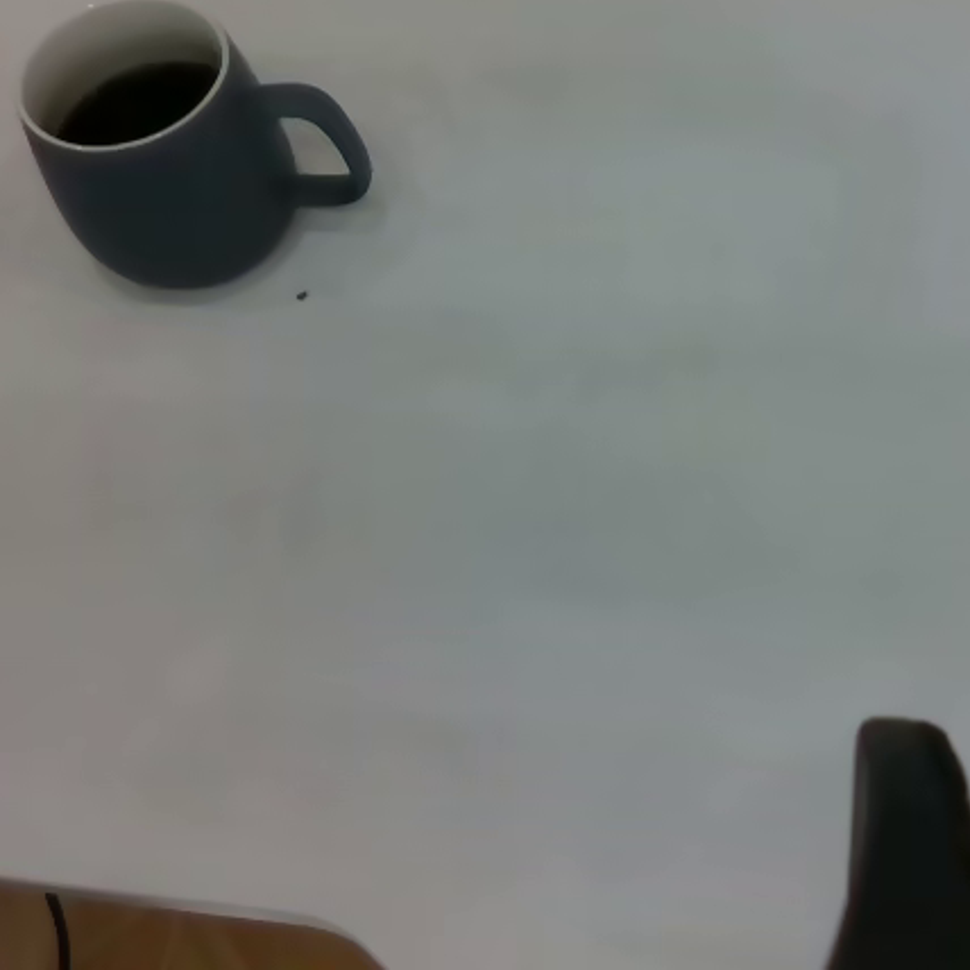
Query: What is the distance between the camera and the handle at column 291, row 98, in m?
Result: 0.559 m
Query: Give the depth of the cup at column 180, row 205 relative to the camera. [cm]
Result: 54.6 cm
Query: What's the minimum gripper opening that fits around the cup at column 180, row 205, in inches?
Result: 3.6 in
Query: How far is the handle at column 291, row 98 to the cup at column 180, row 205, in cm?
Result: 6.2 cm
